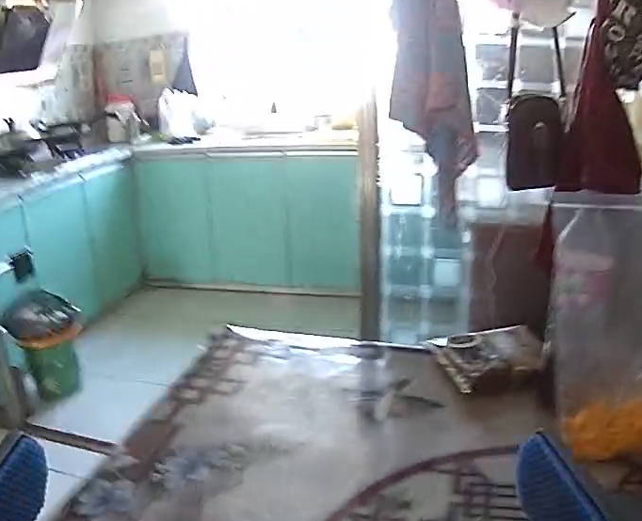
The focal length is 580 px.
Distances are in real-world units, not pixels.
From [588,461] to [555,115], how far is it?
29.08 inches

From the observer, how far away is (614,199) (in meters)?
0.532

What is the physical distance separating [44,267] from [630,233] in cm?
228.9

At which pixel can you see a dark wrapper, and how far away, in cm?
[485, 360], 67.7 cm

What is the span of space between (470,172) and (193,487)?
0.893 m

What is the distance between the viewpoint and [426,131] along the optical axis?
109.0 cm

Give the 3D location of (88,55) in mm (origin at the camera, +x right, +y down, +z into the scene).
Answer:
(-1420, -1286, 3230)

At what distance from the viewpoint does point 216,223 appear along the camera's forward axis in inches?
114.61

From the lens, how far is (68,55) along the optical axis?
3.035m

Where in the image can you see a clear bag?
[631, 321]

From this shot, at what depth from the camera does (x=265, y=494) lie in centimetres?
51.4

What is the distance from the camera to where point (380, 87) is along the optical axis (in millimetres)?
1182

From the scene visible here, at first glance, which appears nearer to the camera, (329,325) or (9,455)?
(9,455)

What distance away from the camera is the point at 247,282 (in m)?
2.983

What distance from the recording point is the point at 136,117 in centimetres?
318.3

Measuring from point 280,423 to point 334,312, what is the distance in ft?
6.877

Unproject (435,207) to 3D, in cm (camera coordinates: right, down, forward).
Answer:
(24.8, -11.5, 123.7)

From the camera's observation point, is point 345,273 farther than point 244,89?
No

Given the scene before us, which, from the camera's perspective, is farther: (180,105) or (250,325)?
(180,105)
